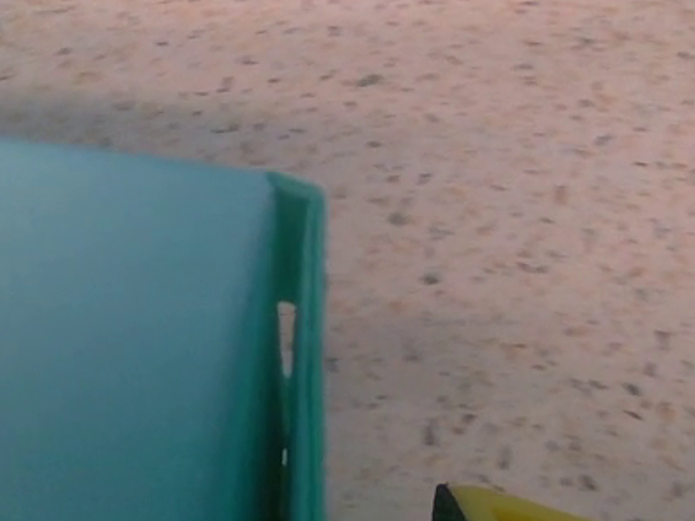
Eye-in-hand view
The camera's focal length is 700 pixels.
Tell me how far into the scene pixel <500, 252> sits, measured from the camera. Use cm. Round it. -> approximately 17 centimeters
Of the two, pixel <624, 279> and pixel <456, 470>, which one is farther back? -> pixel <624, 279>
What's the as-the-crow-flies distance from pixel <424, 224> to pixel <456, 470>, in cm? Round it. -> approximately 6 centimeters
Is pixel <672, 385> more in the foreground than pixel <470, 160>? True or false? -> true
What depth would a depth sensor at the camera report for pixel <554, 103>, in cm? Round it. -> approximately 19 centimeters
